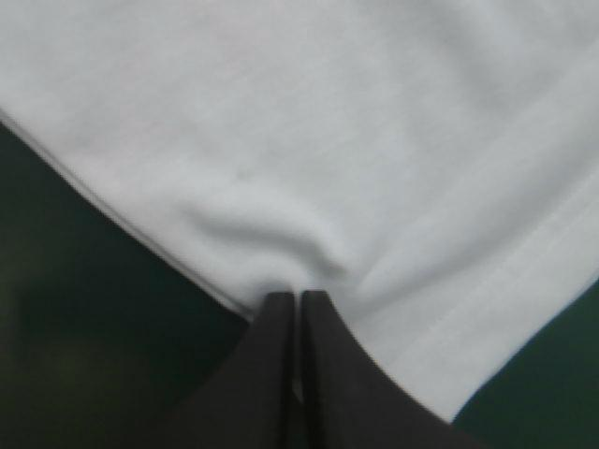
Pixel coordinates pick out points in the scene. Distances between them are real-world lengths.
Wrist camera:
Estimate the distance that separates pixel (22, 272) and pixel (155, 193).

1.3 inches

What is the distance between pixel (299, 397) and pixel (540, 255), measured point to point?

3.0 inches

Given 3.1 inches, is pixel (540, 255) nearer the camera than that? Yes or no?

No

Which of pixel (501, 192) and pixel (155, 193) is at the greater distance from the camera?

Pixel (501, 192)

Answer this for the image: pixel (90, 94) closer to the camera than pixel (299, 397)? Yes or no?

Yes

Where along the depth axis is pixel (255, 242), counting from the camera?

4.4 inches

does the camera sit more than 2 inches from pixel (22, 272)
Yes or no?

Yes

